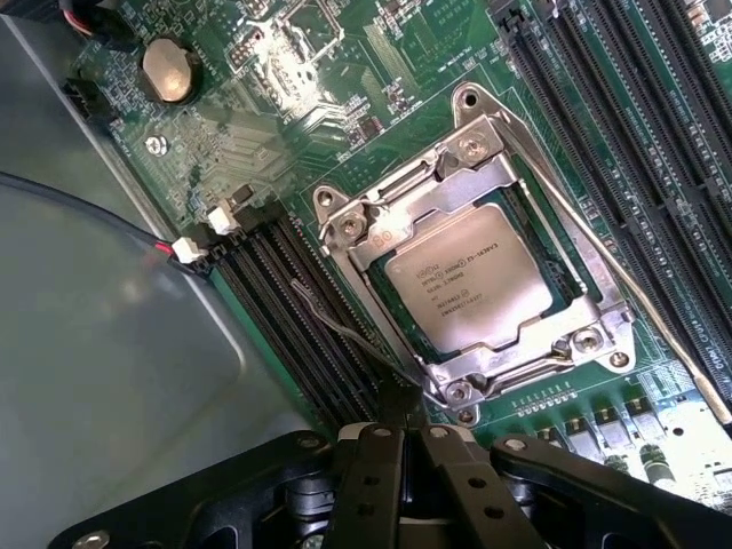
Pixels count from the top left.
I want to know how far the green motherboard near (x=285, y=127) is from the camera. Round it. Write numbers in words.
Fifteen centimetres.

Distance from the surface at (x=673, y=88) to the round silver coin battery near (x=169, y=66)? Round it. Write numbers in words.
Fifteen centimetres.

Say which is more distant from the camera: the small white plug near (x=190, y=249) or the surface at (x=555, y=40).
The small white plug near (x=190, y=249).

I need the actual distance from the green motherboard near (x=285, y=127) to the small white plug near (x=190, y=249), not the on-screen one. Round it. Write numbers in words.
Five centimetres.

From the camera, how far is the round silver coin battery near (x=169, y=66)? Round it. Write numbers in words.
Fifteen centimetres.

